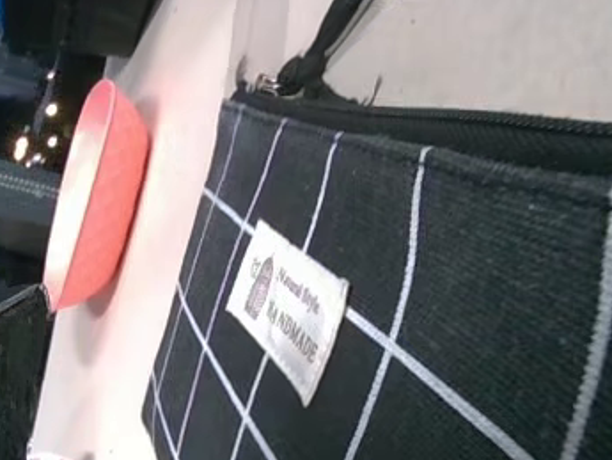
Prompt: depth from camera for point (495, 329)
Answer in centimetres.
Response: About 10.1 centimetres.

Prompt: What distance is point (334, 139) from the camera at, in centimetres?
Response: Depth: 16.0 centimetres.

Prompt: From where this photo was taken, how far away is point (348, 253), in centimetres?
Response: I'd say 14.4 centimetres.

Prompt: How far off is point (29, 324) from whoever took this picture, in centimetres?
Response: 9.0 centimetres or so.

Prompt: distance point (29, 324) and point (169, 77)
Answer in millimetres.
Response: roughly 353 millimetres

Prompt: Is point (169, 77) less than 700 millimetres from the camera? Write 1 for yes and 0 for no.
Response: 1

